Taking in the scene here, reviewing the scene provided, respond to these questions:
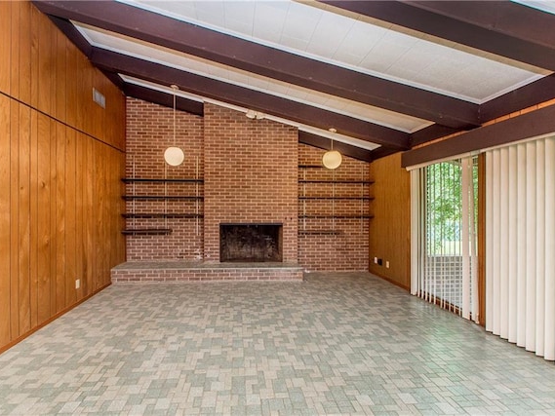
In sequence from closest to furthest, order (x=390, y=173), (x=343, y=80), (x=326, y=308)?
1. (x=343, y=80)
2. (x=326, y=308)
3. (x=390, y=173)

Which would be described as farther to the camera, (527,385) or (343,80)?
(343,80)

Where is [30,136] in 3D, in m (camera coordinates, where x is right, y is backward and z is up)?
(-2.68, -3.36, 0.77)

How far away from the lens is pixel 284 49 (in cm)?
347

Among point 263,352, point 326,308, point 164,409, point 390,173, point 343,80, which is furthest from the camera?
point 390,173

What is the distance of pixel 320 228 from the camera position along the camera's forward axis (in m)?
6.92

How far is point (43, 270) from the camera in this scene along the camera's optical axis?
11.8ft

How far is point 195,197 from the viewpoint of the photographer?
21.1ft

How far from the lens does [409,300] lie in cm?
482

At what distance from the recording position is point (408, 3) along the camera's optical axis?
203 cm

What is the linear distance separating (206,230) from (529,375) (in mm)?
5195

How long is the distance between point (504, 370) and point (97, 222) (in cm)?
554

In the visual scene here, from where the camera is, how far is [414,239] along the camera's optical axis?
514cm

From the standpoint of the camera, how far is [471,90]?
344 centimetres

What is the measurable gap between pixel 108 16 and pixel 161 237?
4115mm

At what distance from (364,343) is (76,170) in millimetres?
4372

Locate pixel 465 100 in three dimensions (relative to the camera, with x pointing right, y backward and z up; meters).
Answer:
(2.22, -3.69, 1.27)

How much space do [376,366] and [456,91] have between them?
306 centimetres

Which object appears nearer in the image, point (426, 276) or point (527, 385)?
point (527, 385)

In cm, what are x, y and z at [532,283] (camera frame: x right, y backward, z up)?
(250, -309, -74)

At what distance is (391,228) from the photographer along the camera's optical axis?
5.95 meters

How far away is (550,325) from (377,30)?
10.3ft
